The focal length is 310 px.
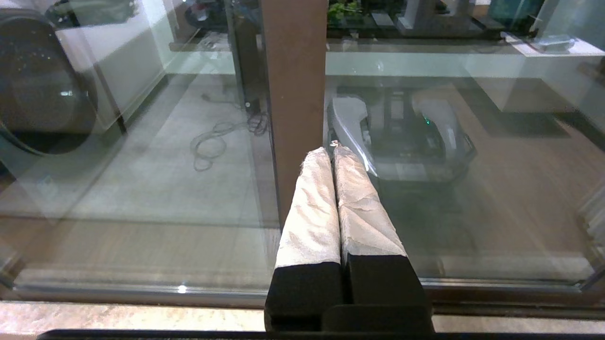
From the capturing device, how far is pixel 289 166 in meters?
0.385

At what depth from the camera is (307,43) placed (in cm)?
27.5

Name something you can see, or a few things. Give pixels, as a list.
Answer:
- floor track (142, 293)
- loose cable (212, 142)
